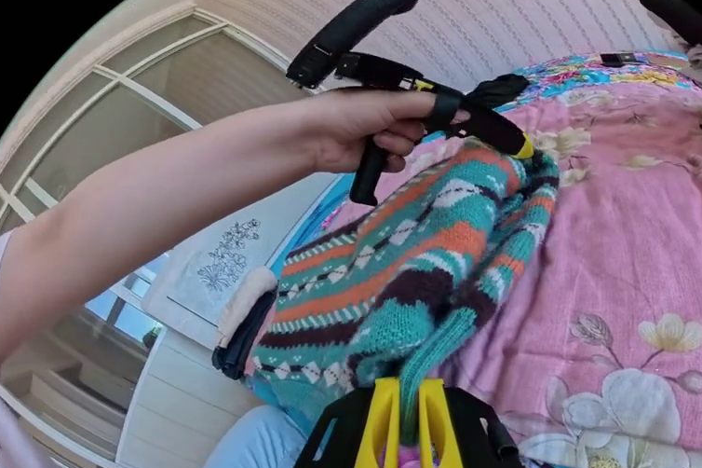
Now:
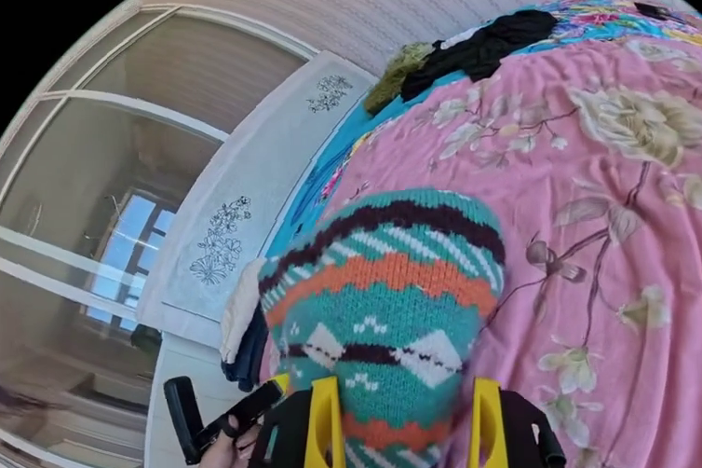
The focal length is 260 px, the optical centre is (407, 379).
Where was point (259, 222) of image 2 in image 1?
[264, 244]
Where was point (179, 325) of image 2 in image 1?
[178, 321]
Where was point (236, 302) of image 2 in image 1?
[236, 299]
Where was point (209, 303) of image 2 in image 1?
[210, 307]
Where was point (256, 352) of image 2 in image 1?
[246, 345]
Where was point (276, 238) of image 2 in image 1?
[278, 258]
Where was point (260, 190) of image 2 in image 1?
[269, 216]
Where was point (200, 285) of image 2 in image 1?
[204, 289]
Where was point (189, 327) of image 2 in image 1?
[187, 324]
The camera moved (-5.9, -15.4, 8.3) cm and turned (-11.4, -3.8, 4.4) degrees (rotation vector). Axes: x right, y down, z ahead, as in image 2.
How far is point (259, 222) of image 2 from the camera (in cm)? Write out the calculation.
Match in image 1: (264, 244)
Lens distortion: too large to triangulate
Depth by eye ~ 97.7 cm
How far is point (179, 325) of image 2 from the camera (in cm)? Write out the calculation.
Match in image 1: (178, 321)
Lens distortion: too large to triangulate
Depth by eye ~ 88.8 cm
